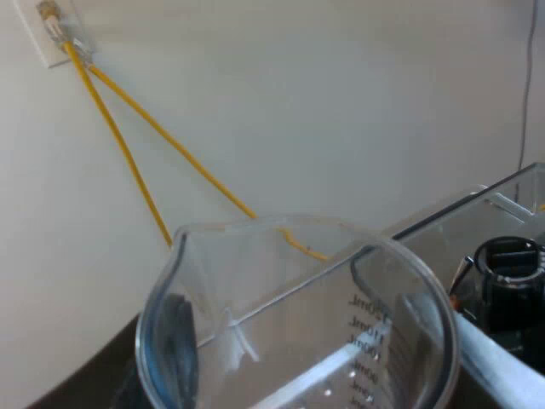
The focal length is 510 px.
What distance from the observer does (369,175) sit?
1135 millimetres

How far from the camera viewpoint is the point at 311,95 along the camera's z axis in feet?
3.339

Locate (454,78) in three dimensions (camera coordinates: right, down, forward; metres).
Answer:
(0.382, -0.303, 1.135)

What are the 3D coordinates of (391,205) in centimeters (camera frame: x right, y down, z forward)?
(25.9, -2.7, 119.4)

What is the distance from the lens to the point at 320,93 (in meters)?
1.024

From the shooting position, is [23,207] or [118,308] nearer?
[23,207]

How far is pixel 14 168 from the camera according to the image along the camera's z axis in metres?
0.836

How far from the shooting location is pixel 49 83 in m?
0.815

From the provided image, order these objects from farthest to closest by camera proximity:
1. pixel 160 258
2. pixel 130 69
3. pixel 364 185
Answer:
pixel 364 185
pixel 160 258
pixel 130 69

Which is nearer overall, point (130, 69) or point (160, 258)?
point (130, 69)

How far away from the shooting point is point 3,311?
0.916 metres

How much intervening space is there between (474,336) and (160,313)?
6.0 centimetres

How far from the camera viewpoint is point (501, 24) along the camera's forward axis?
3.705 feet

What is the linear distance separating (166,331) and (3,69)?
823 mm

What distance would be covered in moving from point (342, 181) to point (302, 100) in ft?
0.667

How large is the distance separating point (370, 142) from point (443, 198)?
0.295 meters

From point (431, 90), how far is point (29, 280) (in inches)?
34.76

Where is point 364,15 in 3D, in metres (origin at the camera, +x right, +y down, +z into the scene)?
(0.163, -0.389, 1.003)

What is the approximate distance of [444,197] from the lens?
129.5cm

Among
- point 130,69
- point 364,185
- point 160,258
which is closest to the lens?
point 130,69

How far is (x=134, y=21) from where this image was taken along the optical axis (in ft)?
2.750

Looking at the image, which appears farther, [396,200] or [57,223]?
[396,200]

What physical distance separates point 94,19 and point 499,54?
85.2cm
